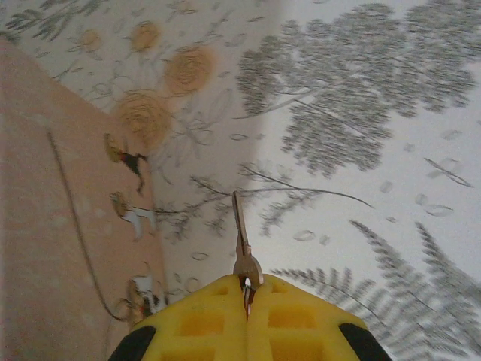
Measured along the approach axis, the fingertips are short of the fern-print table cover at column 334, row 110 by 7.8 cm.
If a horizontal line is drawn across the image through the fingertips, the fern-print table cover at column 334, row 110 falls above it.
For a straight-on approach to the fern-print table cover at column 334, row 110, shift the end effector 4.6 cm to the right and 4.1 cm up.
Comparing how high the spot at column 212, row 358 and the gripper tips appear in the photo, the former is lower.
